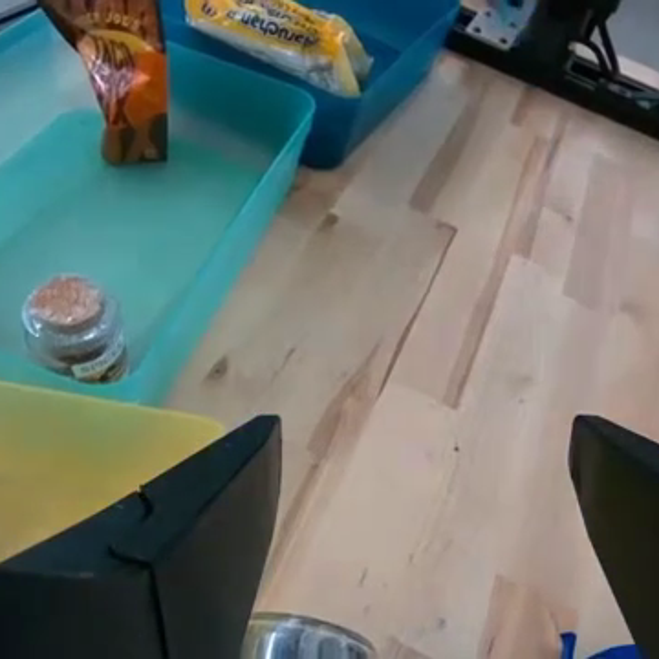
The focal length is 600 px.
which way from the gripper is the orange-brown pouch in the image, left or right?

left

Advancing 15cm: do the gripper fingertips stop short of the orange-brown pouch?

Yes.

